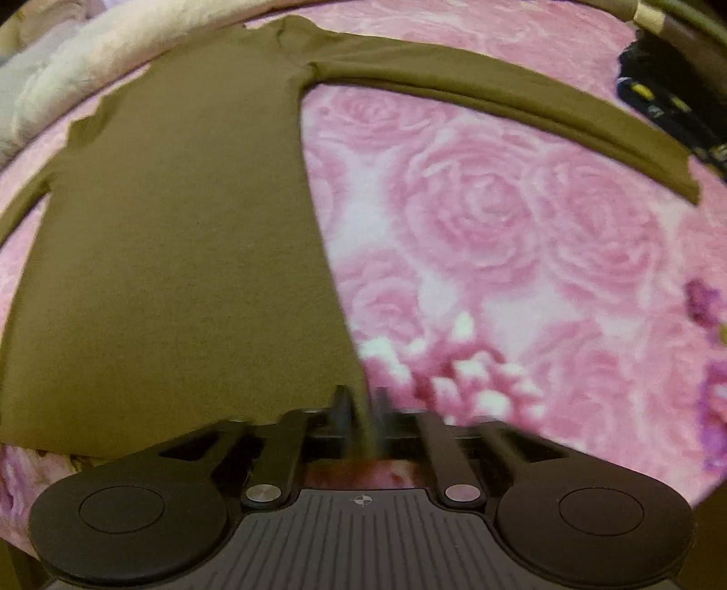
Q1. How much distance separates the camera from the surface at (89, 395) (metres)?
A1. 0.184

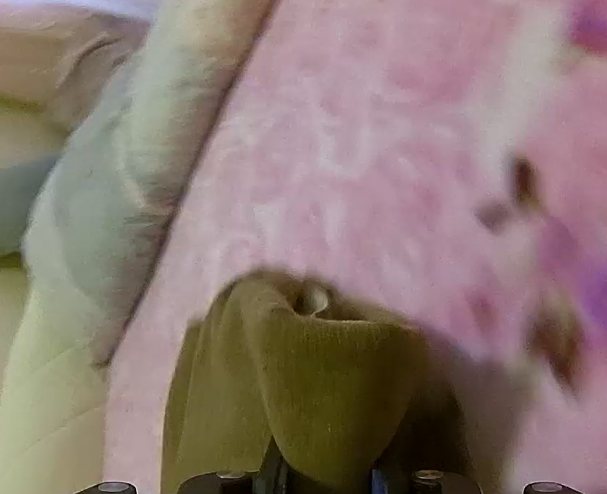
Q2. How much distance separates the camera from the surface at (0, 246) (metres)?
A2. 1.481

